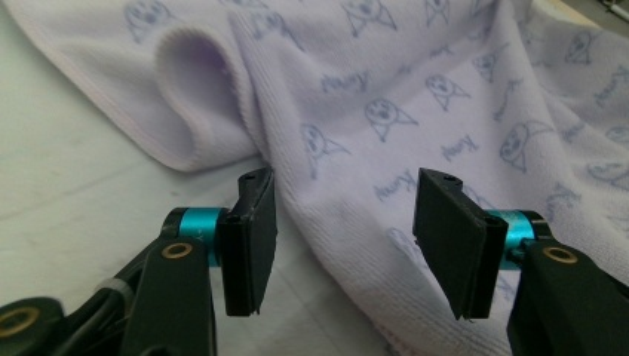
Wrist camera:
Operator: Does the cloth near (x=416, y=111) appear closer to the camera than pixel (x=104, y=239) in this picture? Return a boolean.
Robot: false
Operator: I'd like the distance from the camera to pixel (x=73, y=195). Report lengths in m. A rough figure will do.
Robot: Close to 0.11m.
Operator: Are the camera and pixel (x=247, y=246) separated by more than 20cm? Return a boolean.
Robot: false
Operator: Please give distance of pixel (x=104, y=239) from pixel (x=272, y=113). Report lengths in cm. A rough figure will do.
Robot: approx 7cm
